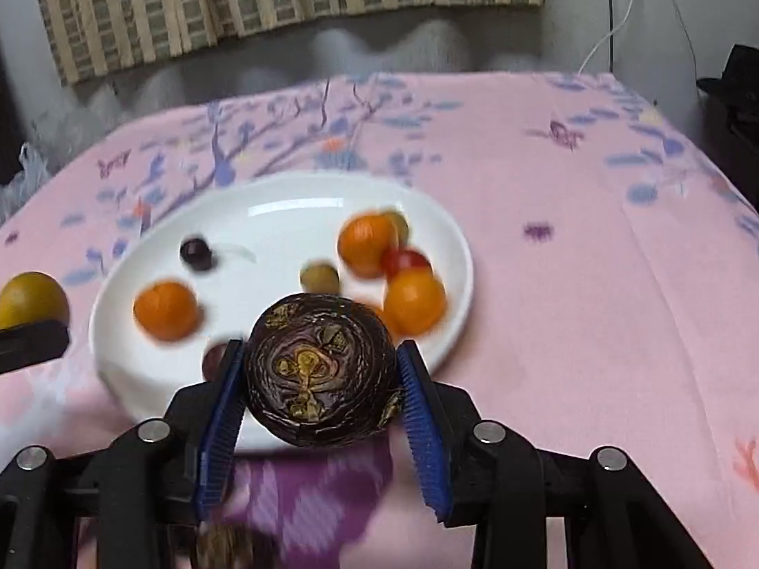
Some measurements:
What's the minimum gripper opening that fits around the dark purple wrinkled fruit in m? 0.042 m
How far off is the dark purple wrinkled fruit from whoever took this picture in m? 0.103 m
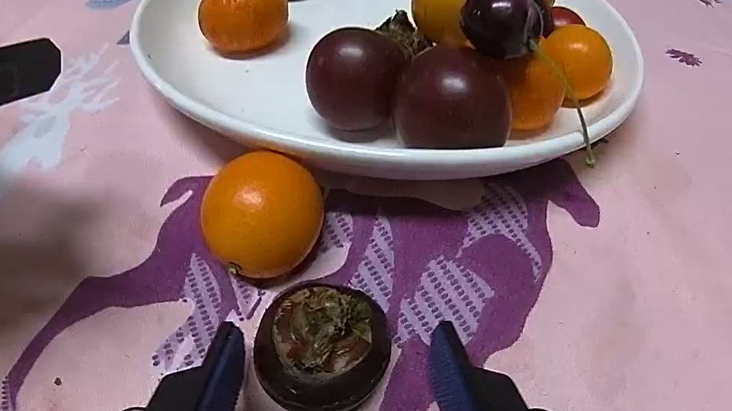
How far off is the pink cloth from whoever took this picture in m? 0.139 m
